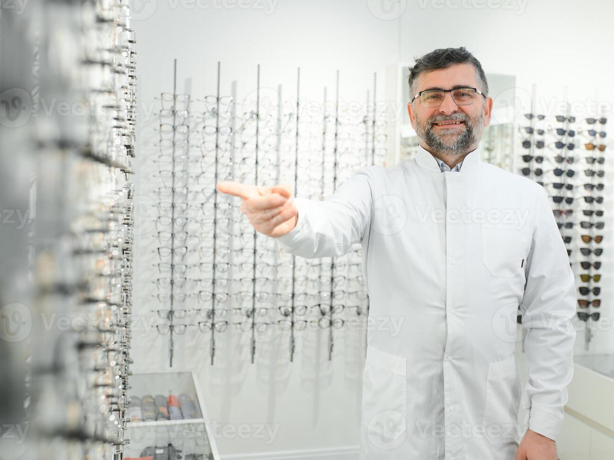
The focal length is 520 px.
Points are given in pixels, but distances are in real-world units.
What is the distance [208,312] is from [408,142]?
1882 millimetres

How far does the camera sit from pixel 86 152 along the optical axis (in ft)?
1.38

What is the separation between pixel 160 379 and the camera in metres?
3.15

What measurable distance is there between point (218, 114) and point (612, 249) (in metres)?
3.29

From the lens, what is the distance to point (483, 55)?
13.4 ft

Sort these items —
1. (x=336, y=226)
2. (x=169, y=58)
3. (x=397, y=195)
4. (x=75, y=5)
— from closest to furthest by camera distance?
(x=75, y=5) → (x=336, y=226) → (x=397, y=195) → (x=169, y=58)

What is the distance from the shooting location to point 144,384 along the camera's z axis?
3.10 m

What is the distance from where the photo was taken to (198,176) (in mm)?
3521

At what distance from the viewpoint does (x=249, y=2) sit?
3.62 metres

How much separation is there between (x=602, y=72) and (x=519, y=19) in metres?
0.85

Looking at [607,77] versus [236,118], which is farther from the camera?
[607,77]

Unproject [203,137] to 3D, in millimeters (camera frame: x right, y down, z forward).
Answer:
(-705, -630, 3542)

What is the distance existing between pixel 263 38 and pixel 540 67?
2.21 m

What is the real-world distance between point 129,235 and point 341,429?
8.50 ft

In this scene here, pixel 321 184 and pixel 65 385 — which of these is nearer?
pixel 65 385

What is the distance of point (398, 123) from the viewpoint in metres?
3.83

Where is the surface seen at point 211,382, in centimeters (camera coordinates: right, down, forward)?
(-67, 106, 364)

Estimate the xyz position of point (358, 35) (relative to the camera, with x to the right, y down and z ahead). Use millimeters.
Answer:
(379, -1432, 3861)

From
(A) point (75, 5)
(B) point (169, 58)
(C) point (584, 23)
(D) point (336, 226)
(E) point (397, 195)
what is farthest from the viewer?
(C) point (584, 23)

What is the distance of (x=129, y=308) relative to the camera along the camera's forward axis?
6.95 feet

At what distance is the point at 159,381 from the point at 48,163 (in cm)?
307

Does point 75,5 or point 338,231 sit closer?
point 75,5

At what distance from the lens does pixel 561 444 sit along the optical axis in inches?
148
